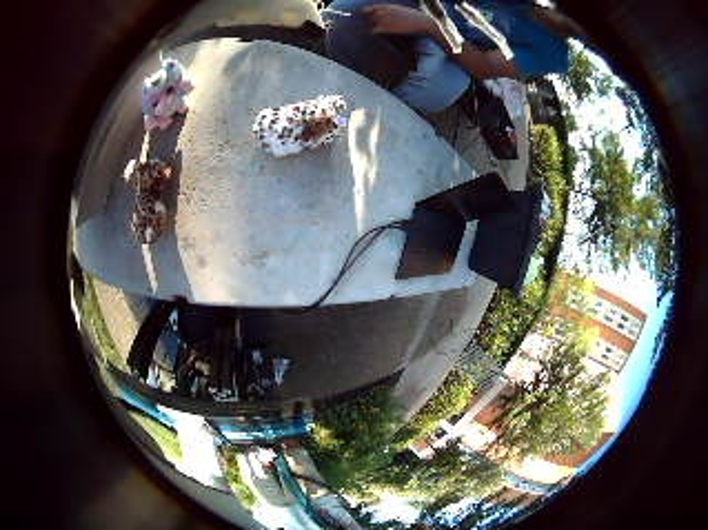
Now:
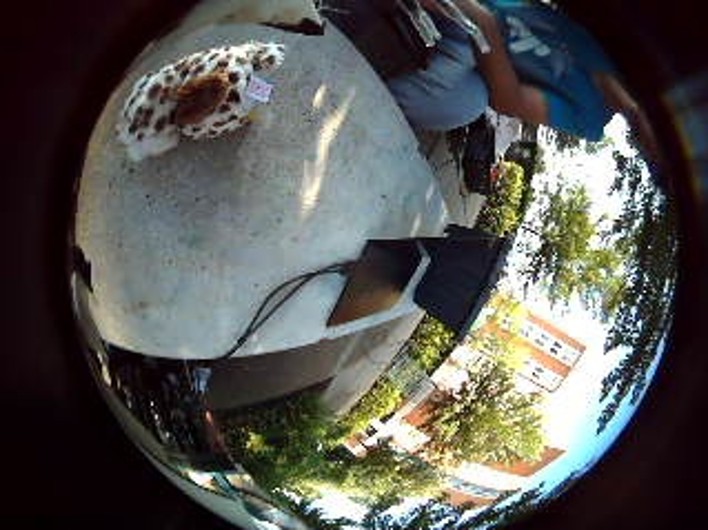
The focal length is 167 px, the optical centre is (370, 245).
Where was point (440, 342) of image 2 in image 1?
[509, 330]
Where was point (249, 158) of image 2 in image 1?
[336, 158]
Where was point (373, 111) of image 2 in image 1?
[395, 118]
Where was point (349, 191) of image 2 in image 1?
[395, 171]
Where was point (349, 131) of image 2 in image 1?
[385, 135]
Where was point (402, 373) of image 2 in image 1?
[473, 368]
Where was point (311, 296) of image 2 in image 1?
[383, 247]
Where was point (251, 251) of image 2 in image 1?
[344, 212]
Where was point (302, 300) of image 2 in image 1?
[378, 250]
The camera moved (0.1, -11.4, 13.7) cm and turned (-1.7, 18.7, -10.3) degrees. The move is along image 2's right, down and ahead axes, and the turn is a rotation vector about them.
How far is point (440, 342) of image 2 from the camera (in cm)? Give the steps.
Match in image 1: (509, 330)
Lens distortion: too large to triangulate
Estimated depth ≈ 369.8 cm
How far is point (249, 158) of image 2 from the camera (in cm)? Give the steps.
Match in image 1: (336, 158)
Lens distortion: too large to triangulate
Estimated depth ≈ 15.1 cm
